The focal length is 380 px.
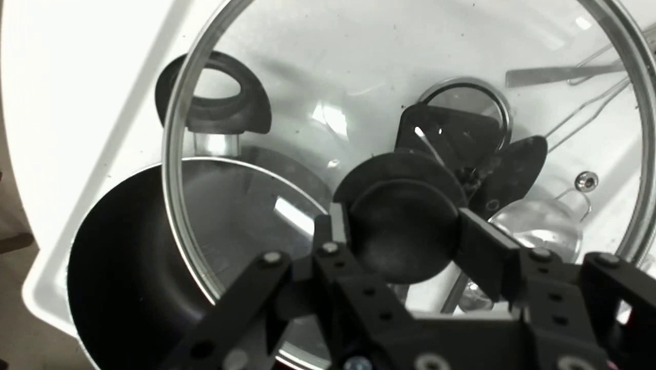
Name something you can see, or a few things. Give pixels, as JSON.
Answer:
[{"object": "black spatula", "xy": [445, 126]}]

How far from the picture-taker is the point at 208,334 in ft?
0.291

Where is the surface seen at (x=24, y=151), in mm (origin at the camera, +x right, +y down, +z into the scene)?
(-316, -34, 393)

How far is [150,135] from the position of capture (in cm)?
38.0

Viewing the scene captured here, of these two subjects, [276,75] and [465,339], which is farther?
[276,75]

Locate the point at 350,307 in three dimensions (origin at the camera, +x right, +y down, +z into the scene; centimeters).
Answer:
(0.5, 3.0, 9.3)

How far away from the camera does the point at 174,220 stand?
224 mm

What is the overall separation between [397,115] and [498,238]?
0.245m

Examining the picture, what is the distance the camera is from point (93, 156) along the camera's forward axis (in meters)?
0.388

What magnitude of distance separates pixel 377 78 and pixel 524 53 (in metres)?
0.133

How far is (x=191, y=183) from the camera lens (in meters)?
0.244

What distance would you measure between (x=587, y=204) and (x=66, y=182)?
52.8 cm

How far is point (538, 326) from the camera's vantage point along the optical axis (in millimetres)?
83

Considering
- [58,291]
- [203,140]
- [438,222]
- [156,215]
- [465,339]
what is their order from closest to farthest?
[465,339]
[438,222]
[203,140]
[156,215]
[58,291]

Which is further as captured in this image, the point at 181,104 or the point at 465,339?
the point at 181,104

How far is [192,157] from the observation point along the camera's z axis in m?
0.243

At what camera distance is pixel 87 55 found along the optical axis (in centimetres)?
36.2

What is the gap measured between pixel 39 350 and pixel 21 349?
6.8 centimetres
